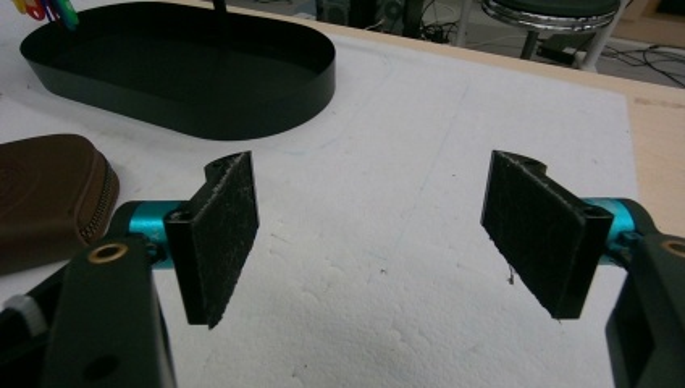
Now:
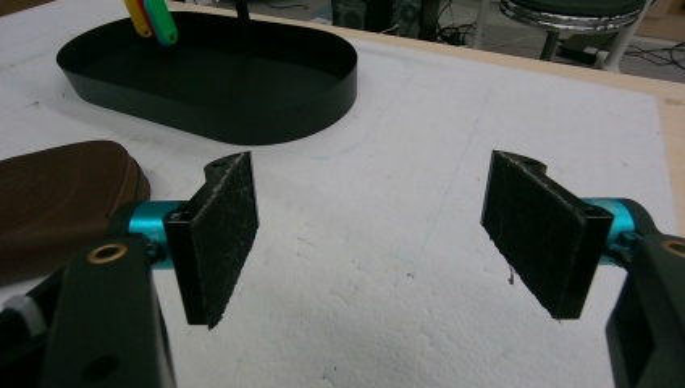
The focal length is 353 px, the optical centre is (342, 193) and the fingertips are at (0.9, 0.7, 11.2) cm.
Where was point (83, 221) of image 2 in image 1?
[44, 218]
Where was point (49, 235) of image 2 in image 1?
[6, 232]
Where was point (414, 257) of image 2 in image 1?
[388, 253]
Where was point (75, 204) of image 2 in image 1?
[36, 200]
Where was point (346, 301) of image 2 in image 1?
[318, 298]
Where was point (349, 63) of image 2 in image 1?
[327, 58]
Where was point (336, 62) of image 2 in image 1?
[314, 56]
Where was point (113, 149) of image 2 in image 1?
[80, 143]
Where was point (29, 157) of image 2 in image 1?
out of view
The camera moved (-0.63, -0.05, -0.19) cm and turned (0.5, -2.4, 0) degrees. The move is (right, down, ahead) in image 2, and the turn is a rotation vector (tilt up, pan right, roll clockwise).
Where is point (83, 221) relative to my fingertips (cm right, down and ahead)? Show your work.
Same point in image 1: (44, 218)
Lens distortion: small
Corrected for the turn = (44, 218) rotated by (-0.5, 2.4, 0) degrees = (68, 220)
Parallax in x = 68 - 83 = -15 px
Pixels from centre = 68 - 342 = -274 px
Depth = (focal length * move right - pixels from centre * move ahead) / parallax = (353 * (-0.63) - (-274) * (-0.19)) / (-15) = (-222.39 - 52.06) / (-15) = -274.45 / (-15) = 18.3 cm
Right of the camera: about -13.6 cm
Down from the camera: about 1.5 cm
From the fingertips = (right, down, depth) - fingertips = (-13.6, 1.5, 18.3) - (0.9, 0.7, 11.2) = (-14.5, 0.8, 7.1) cm
Between the fingers? no
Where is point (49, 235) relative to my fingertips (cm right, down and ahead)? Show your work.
Same point in image 1: (6, 232)
Lens distortion: small
Corrected for the turn = (6, 232) rotated by (-0.5, 2.4, 0) degrees = (33, 234)
Parallax in x = 33 - 49 = -16 px
Pixels from centre = 33 - 342 = -309 px
Depth = (focal length * move right - pixels from centre * move ahead) / parallax = (353 * (-0.63) - (-309) * (-0.19)) / (-16) = (-222.39 - 58.71) / (-16) = -281.1 / (-16) = 17.6 cm
Right of the camera: about -14.8 cm
Down from the camera: about 2.1 cm
From the fingertips = (right, down, depth) - fingertips = (-14.8, 2.1, 17.6) - (0.9, 0.7, 11.2) = (-15.7, 1.4, 6.4) cm
Between the fingers? no
